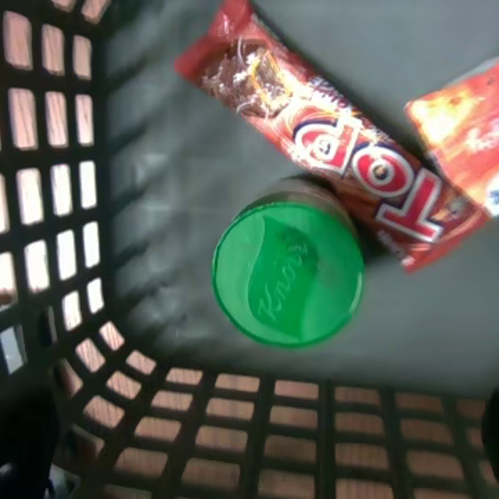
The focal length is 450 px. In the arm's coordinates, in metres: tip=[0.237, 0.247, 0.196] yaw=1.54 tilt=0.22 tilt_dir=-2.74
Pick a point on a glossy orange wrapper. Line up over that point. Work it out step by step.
Glossy orange wrapper: pixel (480, 119)
Where the gripper would land: (281, 298)
Gap right in the image ≈ 0.089 m
Gap up in the image ≈ 0.065 m
Image right, in the arm's axes = (cos(yaw), sin(yaw)) = (cos(1.54), sin(1.54)) = (0.031, 1.000)
Image up, in the arm's axes = (-sin(yaw), cos(yaw)) = (-1.000, 0.031)
Move = gap right * image right + gap up * image up = 0.089 * (0.031, 1.000) + 0.065 * (-1.000, 0.031) = (-0.062, 0.091) m
Goal = tip + move = (0.237, 0.247) + (-0.062, 0.091) = (0.175, 0.338) m
Distance to move = sqrt((-0.062)^2 + 0.091^2) = 0.110 m
Lined up before moving (within 0.02 m)? 0.110 >= 0.02, so no
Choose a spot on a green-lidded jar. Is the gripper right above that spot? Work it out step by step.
Green-lidded jar: pixel (286, 268)
Where the gripper would land: (281, 298)
Gap right in the image ≈ 0.001 m
Gap up in the image ≈ 0.011 m
Image right, in the arm's axes = (cos(yaw), sin(yaw)) = (cos(1.54), sin(1.54)) = (0.031, 1.000)
Image up, in the arm's axes = (-sin(yaw), cos(yaw)) = (-1.000, 0.031)
Move = gap right * image right + gap up * image up = 0.001 * (0.031, 1.000) + 0.011 * (-1.000, 0.031) = (-0.011, 0.001) m
Goal = tip + move = (0.237, 0.247) + (-0.011, 0.001) = (0.226, 0.248) m
Distance to move = sqrt((-0.011)^2 + 0.001^2) = 0.011 m
Lined up (within 0.02 m)? 0.011 < 0.02, so yes
